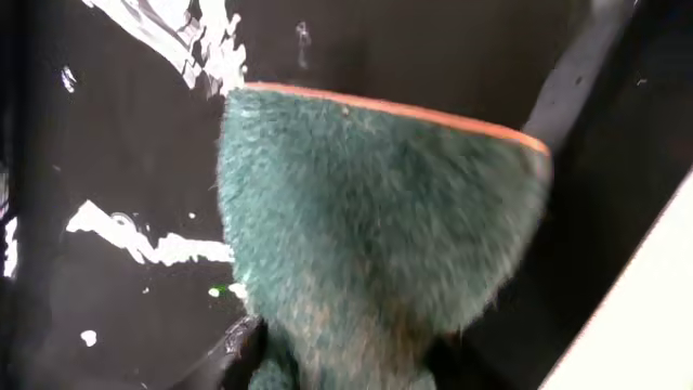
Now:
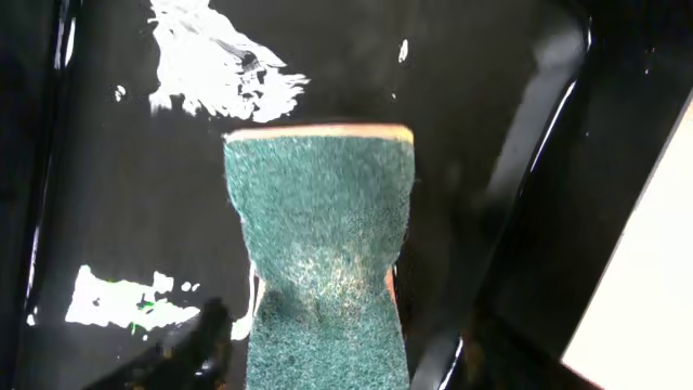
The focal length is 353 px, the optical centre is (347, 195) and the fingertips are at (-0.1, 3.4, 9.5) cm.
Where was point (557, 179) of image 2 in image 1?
[600, 126]
